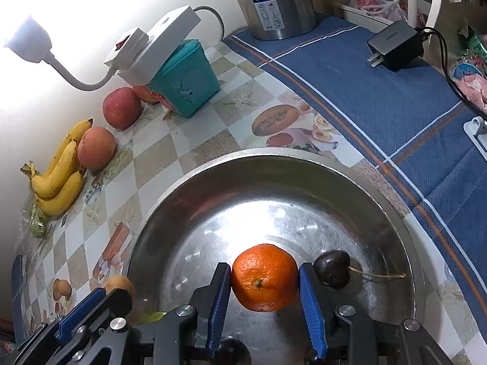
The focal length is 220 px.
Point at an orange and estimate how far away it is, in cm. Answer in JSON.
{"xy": [264, 277], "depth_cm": 11.0}
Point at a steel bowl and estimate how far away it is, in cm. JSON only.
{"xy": [360, 219], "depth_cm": 14.5}
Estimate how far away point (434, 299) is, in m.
0.120
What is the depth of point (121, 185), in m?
0.262
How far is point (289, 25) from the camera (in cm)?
27.0
